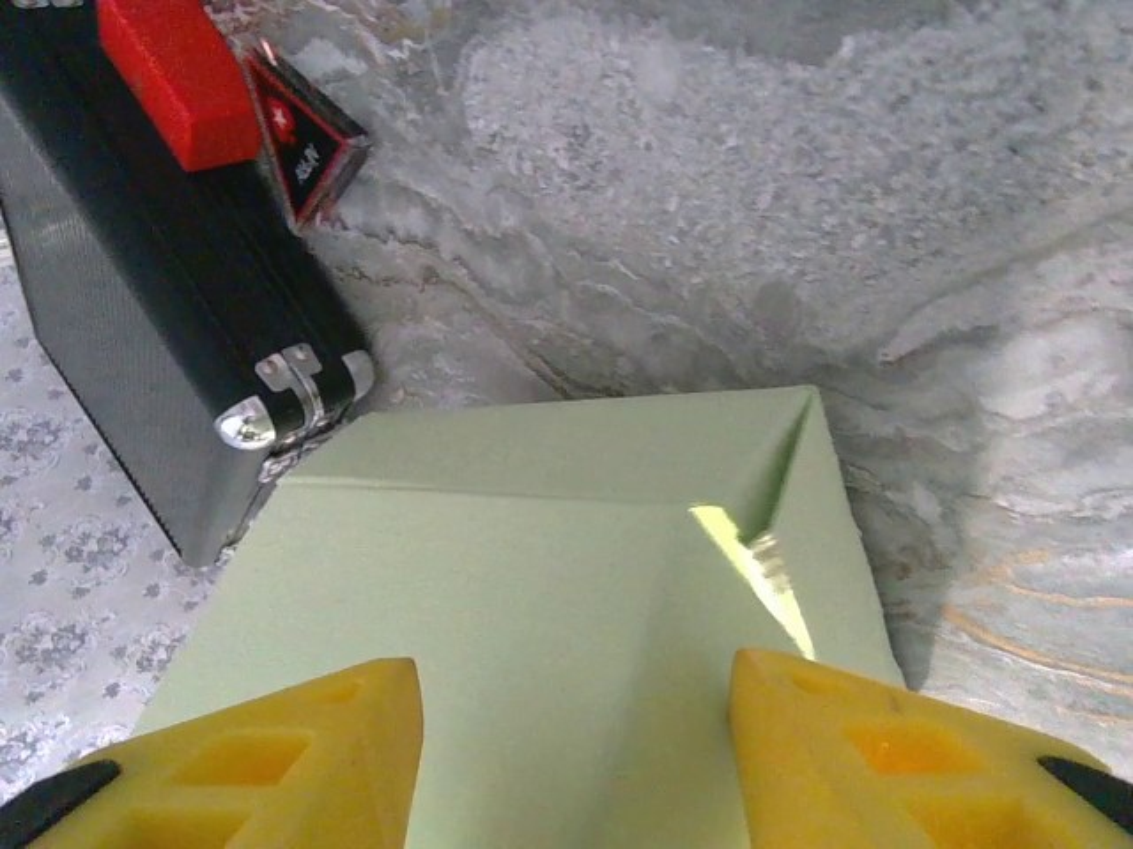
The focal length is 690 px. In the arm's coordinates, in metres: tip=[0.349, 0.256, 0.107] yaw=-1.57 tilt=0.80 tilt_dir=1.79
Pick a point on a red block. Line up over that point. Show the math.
Red block: at (174, 61)
Spot straight below the gripper: (679, 595)
Gap right in the picture ≈ -0.250 m
Gap up in the picture ≈ 0.056 m
Picture right, in the arm's axes = (cos(yaw), sin(yaw)) = (cos(-1.57), sin(-1.57)) = (0.001, -1.000)
Picture up, in the arm's axes = (-sin(yaw), cos(yaw)) = (1.000, 0.001)
Move = gap right × picture right + gap up × picture up = -0.250 × (0.001, -1.000) + 0.056 × (1.000, 0.001) = (0.056, 0.250) m
Target = tip + move = (0.349, 0.256) + (0.056, 0.250) = (0.405, 0.506) m
Distance to move = √(0.056² + 0.250²) = 0.256 m
Lined up already (within 0.02 m)? 0.256 ≥ 0.02, so no
